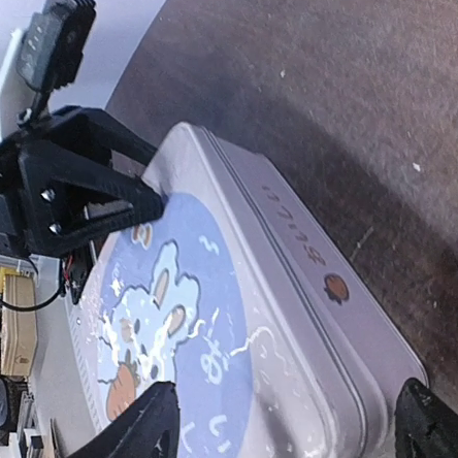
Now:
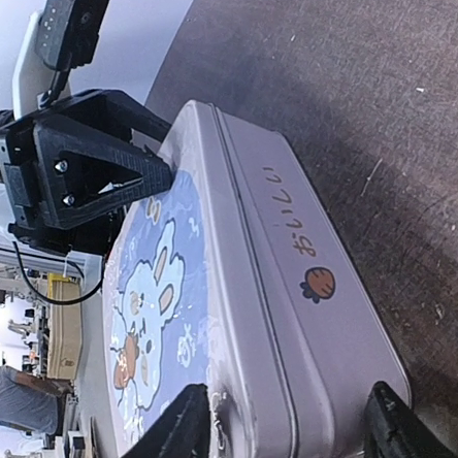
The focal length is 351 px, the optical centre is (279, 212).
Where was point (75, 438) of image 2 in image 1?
[33, 437]
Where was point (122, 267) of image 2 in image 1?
[103, 297]
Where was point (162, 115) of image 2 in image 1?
[130, 123]
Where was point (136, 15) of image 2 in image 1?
[107, 7]
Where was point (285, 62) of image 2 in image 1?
[273, 98]
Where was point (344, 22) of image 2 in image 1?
[341, 70]
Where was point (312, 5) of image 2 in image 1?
[305, 41]
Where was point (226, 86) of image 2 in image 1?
[205, 107]
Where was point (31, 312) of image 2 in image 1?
out of view
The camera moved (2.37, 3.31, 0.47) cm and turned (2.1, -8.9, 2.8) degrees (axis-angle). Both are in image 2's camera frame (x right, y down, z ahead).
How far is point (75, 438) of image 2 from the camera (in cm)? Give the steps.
In image 1: (33, 437)
Lens distortion: too large to triangulate
Estimated depth ≈ 53.9 cm
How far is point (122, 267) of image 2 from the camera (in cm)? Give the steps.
In image 1: (103, 297)
Lens distortion: too large to triangulate
Estimated depth ≈ 21.9 cm
